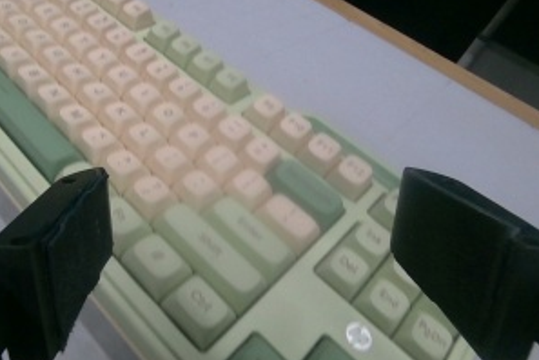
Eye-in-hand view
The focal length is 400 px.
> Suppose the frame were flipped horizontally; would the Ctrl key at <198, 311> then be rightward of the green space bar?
no
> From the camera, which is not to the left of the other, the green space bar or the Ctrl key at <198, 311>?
the Ctrl key
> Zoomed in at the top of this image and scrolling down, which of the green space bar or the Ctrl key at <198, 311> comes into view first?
the green space bar
